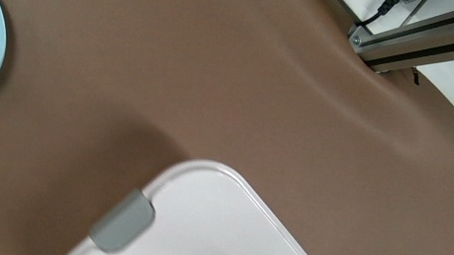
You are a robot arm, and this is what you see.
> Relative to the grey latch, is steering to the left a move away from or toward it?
toward
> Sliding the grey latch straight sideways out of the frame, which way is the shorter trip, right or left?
left
